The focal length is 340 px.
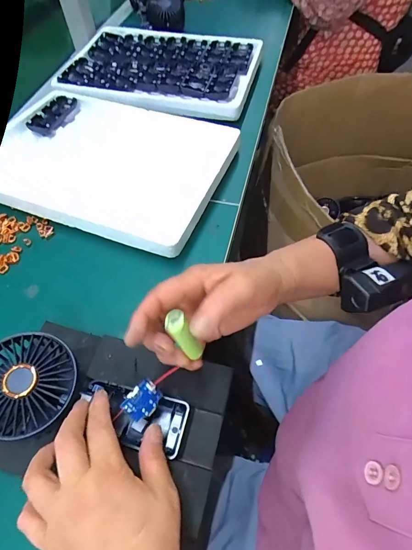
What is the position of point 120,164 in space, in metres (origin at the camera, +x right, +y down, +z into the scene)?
(-0.153, -0.198, 0.606)

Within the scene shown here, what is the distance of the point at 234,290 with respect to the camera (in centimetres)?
25.2

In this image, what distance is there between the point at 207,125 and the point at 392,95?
0.537 meters

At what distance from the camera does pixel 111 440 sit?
9.79 inches

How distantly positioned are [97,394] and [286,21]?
90.1 centimetres

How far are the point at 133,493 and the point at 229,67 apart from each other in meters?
0.655

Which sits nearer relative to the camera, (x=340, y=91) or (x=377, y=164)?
(x=340, y=91)

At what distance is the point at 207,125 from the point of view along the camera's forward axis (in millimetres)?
532

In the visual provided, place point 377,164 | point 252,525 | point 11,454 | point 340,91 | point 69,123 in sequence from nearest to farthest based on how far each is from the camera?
point 11,454 → point 252,525 → point 69,123 → point 340,91 → point 377,164

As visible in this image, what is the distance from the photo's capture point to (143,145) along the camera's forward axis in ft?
1.916

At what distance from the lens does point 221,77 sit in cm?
60.4

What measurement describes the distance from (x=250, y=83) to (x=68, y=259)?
0.451m

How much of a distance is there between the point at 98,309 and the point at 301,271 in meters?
0.233

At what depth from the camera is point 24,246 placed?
0.436 meters

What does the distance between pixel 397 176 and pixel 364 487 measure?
1003 millimetres

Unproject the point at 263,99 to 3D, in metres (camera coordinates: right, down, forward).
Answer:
(0.111, -0.338, 0.656)

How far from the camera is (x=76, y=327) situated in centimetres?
37.6

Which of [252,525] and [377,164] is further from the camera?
[377,164]

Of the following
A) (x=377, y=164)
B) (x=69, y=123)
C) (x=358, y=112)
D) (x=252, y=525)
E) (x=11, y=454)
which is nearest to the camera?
(x=11, y=454)

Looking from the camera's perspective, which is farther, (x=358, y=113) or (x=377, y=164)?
(x=377, y=164)

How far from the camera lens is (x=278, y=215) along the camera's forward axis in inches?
26.23

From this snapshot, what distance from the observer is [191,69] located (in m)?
0.607

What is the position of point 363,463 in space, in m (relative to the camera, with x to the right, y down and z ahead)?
(0.097, 0.115, 0.208)
